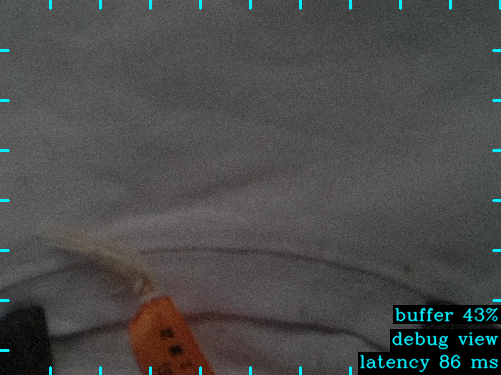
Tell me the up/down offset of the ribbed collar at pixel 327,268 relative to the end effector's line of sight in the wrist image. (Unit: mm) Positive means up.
17
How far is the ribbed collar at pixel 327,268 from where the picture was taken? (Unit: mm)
118
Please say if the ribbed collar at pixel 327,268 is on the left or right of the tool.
right
